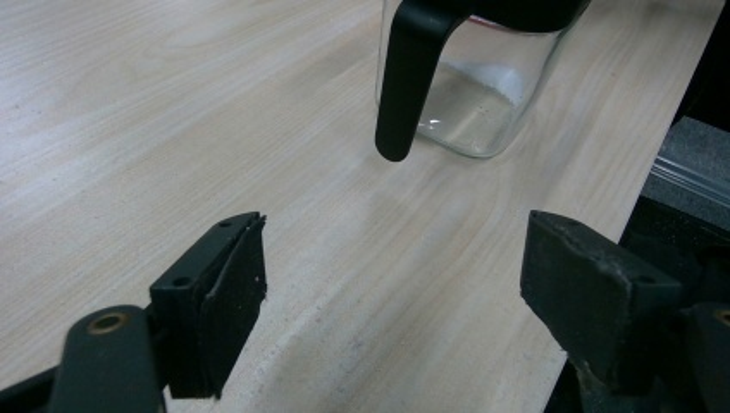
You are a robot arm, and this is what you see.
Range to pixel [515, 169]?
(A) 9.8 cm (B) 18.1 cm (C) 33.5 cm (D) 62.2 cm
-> (B)
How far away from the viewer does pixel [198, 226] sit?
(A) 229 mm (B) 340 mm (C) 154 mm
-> (C)
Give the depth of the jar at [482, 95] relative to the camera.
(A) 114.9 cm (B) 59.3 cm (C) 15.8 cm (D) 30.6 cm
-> (C)
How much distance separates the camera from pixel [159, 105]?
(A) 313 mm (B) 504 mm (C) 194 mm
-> (C)
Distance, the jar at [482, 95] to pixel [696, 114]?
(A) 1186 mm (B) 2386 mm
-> (A)
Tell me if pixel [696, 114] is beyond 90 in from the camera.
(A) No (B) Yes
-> (A)
